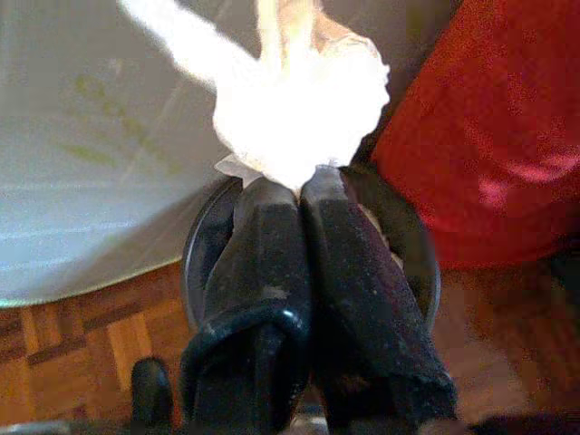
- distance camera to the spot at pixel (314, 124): 3.6in
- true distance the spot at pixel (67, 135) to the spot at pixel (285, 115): 10.2in
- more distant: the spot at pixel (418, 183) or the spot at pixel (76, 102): The spot at pixel (418, 183)
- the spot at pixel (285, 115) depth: 3.4in
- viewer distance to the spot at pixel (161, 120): 12.0in
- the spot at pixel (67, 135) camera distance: 11.0in
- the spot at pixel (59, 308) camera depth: 28.9in
